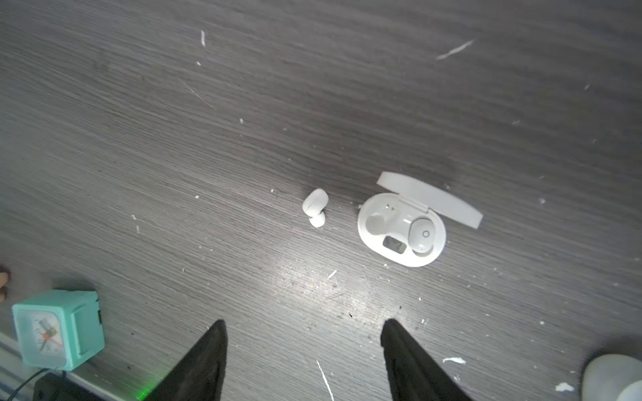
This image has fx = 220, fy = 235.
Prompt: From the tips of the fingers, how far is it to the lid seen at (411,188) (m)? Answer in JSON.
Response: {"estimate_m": 0.09}

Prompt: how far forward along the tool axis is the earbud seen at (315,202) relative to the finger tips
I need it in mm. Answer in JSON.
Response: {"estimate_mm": 89}

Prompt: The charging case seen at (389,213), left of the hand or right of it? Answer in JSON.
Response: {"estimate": "right"}

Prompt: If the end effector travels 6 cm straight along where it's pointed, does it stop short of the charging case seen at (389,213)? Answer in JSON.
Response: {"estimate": true}

